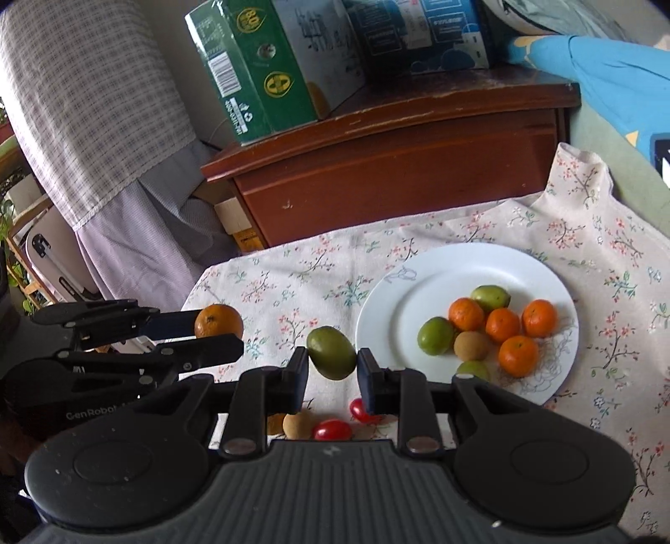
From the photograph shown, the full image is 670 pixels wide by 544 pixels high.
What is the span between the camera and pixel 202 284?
471 mm

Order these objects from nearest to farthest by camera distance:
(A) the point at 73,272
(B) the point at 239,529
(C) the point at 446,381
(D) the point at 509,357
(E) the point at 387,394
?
(B) the point at 239,529 → (E) the point at 387,394 → (D) the point at 509,357 → (C) the point at 446,381 → (A) the point at 73,272

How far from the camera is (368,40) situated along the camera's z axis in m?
0.447

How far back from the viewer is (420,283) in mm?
312

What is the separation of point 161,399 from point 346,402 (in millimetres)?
201

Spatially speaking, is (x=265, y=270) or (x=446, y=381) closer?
(x=446, y=381)

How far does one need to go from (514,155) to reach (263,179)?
1.055ft

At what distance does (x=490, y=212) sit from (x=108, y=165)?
65.3cm

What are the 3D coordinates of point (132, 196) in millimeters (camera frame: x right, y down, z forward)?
(-385, -164, 502)

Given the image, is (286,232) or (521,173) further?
(286,232)

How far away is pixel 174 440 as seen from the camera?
0.053 metres

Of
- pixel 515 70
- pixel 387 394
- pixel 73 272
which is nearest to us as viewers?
pixel 387 394

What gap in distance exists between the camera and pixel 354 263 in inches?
15.05

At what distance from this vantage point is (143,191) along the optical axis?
1.673 ft

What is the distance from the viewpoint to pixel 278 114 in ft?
1.042

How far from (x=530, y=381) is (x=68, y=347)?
307mm

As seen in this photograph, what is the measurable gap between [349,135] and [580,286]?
11.49 inches

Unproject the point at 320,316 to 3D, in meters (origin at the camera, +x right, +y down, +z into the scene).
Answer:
(-0.011, 0.038, 0.338)

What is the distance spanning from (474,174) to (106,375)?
400 mm

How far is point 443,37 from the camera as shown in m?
0.371

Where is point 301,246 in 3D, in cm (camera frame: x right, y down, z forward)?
(-4.1, -5.0, 44.3)

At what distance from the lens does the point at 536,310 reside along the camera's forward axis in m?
0.211

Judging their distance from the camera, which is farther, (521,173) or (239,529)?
(521,173)
